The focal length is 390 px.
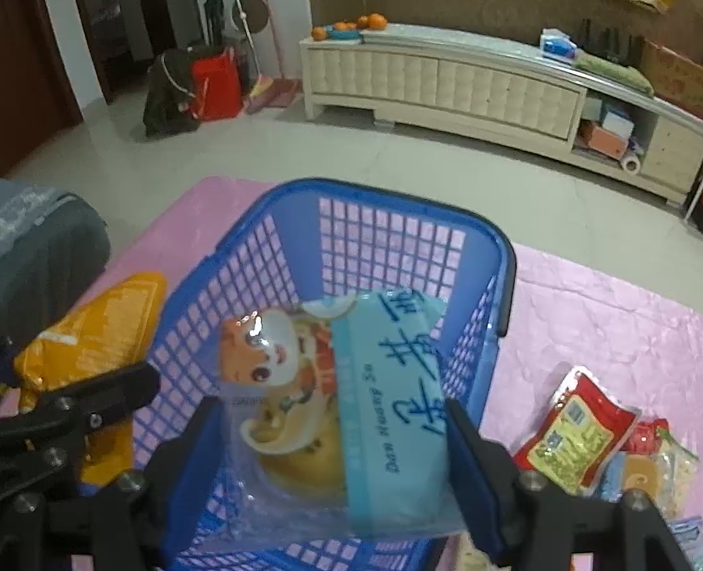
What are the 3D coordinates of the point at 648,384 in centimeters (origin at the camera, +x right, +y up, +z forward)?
(28.6, -9.0, 27.9)

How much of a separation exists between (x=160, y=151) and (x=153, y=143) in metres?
0.13

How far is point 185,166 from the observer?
4.622ft

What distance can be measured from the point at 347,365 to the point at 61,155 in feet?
8.22

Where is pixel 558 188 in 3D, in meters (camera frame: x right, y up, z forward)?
(0.744, 0.352, 1.215)

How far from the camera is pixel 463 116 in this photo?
133.8 centimetres

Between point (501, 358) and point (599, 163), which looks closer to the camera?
point (501, 358)

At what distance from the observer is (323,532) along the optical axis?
0.09 meters

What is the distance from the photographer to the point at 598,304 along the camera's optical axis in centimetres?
34.3

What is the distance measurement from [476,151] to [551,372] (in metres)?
1.25

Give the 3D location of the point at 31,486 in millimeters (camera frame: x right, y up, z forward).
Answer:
(-72, -45, 56)

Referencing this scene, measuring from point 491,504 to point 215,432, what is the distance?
73 mm

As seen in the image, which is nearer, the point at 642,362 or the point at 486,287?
the point at 486,287

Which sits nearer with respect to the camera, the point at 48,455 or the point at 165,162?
the point at 48,455

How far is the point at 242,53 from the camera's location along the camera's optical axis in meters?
1.61

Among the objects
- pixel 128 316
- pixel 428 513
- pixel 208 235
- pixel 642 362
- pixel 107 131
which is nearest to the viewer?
pixel 428 513

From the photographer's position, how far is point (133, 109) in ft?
6.64

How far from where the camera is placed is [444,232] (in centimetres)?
25.6

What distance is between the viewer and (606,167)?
1.22 meters

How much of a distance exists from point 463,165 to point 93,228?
117.0cm

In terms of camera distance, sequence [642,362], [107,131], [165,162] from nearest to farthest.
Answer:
[642,362] → [165,162] → [107,131]

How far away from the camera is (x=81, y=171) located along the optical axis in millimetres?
1532

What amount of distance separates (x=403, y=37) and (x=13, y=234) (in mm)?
1344
